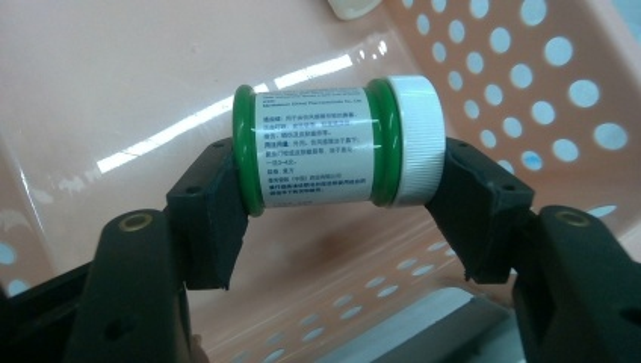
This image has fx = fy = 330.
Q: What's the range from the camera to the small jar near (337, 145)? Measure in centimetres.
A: 8.3cm or so.
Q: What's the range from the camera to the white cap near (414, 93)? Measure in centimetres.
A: 8.7cm or so.
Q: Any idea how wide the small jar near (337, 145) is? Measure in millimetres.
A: Roughly 30mm.
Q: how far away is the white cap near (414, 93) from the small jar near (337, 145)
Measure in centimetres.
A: Roughly 2.6cm.
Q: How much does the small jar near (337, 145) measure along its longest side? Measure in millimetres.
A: 53mm end to end.
